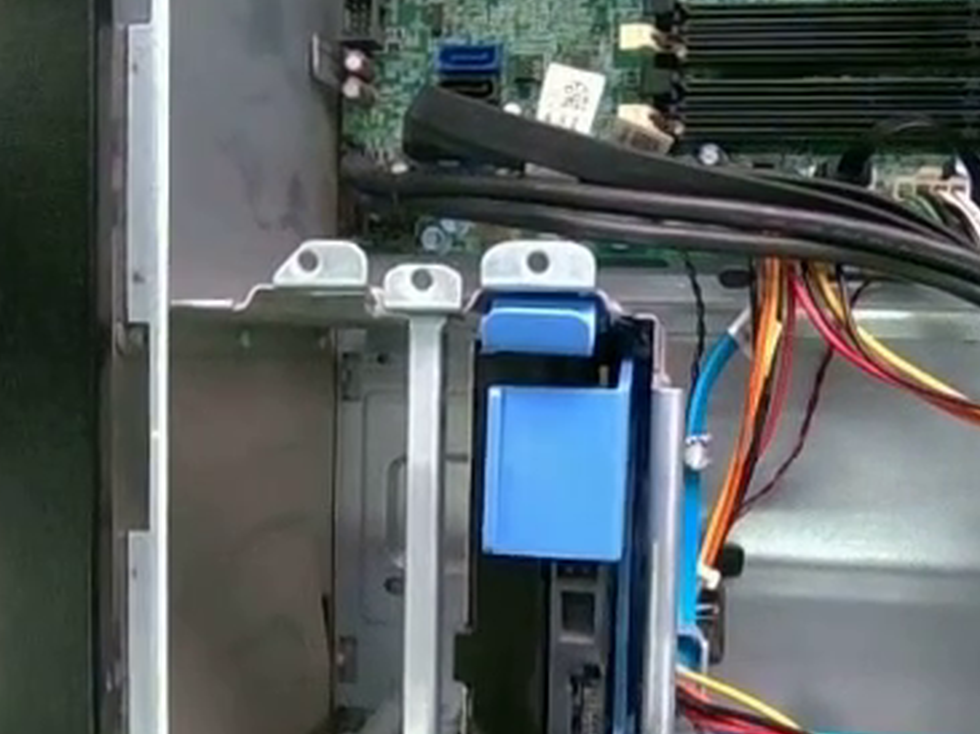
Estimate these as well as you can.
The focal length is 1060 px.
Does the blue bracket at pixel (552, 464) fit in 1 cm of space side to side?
no
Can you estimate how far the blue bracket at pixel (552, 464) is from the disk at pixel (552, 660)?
3.2 cm
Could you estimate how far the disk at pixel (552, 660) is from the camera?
16.9 cm
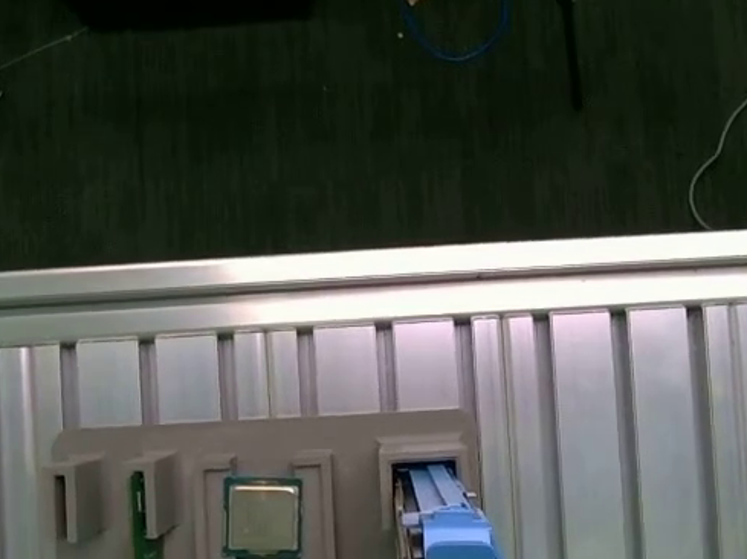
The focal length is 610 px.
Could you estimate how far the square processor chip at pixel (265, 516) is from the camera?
27.8 cm
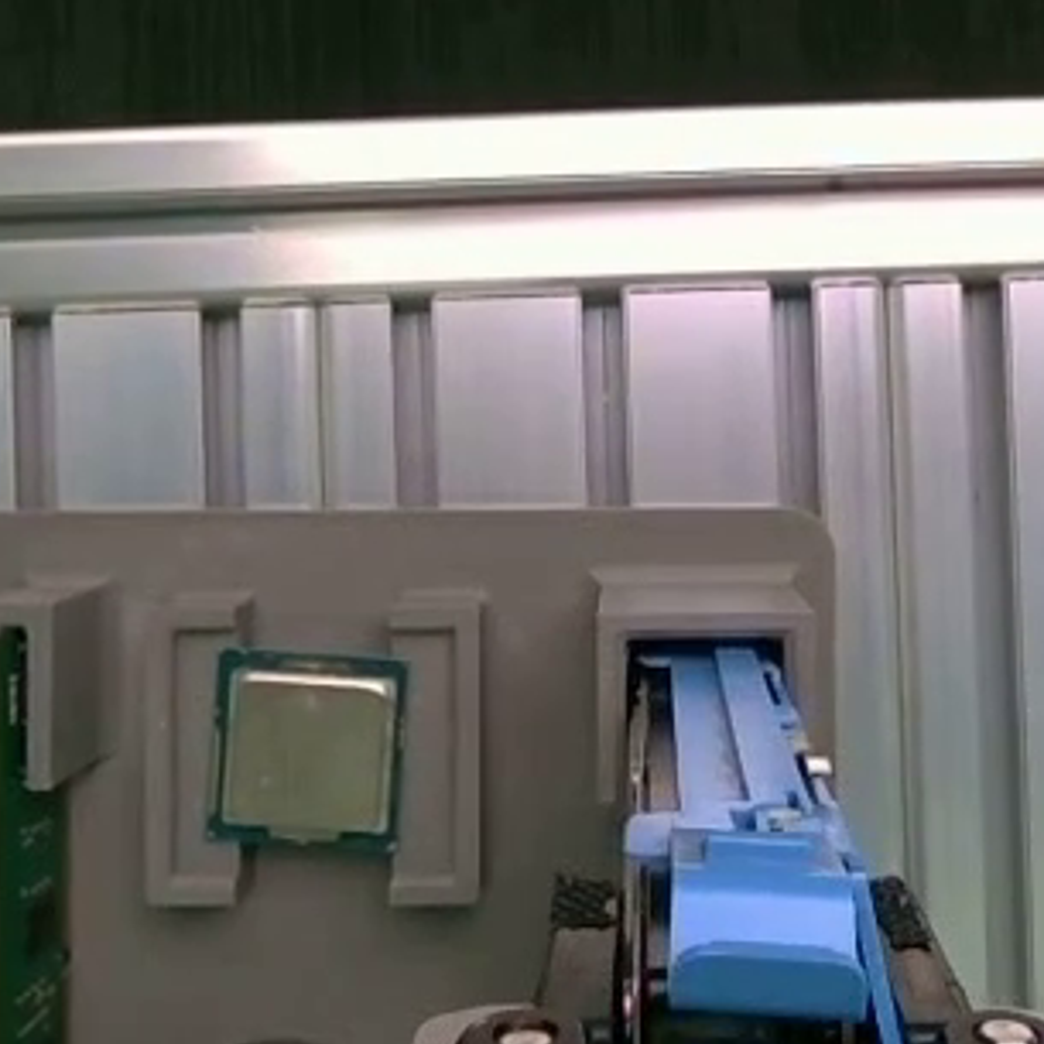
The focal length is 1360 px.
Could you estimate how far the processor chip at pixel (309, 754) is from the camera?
25.8 cm
